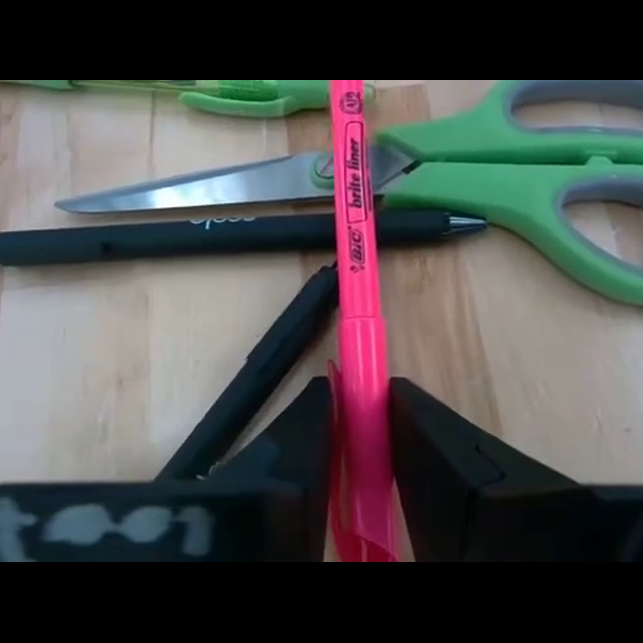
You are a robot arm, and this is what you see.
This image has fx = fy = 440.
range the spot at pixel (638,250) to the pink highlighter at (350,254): 8.4 centimeters.
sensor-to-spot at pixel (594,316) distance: 11.5 centimeters.
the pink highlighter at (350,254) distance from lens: 10.5 centimeters.
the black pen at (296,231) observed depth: 11.9 centimeters.
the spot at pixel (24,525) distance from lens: 3.5 centimeters.
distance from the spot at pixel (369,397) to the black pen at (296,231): 5.1 centimeters.
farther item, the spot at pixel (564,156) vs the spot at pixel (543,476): The spot at pixel (564,156).
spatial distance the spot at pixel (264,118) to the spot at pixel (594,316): 11.3 centimeters.
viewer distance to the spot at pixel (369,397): 9.6 centimeters.
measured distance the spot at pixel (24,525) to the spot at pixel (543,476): 6.1 centimeters.
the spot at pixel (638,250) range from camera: 12.0 centimeters.
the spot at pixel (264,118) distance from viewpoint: 13.8 centimeters.
